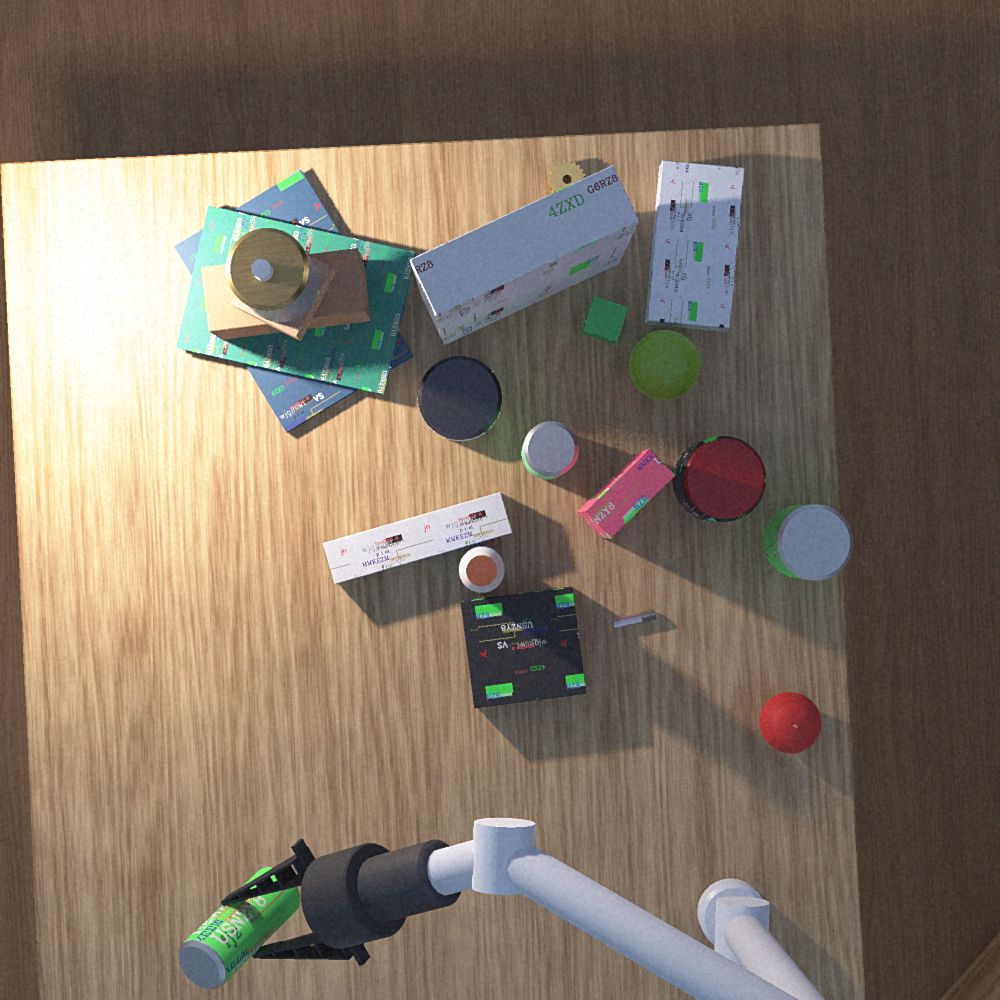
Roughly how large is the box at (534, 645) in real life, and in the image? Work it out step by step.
Real size ≈ 11.4 cm
Edges: (467, 654), (579, 640)
Apparent size = √((579 - 467)² + (654 - 640)²) = 113 px
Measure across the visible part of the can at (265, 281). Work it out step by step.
Real size ≈ 7.1 cm
Edges: (244, 303), (301, 246)
Apparent size = √((301 - 244)² + (303 - 246)²) = 81 px
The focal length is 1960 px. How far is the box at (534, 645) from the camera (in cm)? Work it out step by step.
Distance = focal length × real size / apparent size = 1960 × 11.4 / 113 = 197.7 cm
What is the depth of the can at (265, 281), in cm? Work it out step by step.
Distance = focal length × real size / apparent size = 1960 × 7.1 / 81 = 171.8 cm
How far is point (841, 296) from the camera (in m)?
2.936
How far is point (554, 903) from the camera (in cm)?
160.3
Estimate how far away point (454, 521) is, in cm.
196.6
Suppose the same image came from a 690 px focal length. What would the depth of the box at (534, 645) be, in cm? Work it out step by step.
Distance = focal length × real size / apparent size = 690 × 11.4 / 113 = 69.6 cm
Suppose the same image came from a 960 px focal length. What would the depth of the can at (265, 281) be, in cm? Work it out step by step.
Distance = focal length × real size / apparent size = 960 × 7.1 / 81 = 84.1 cm
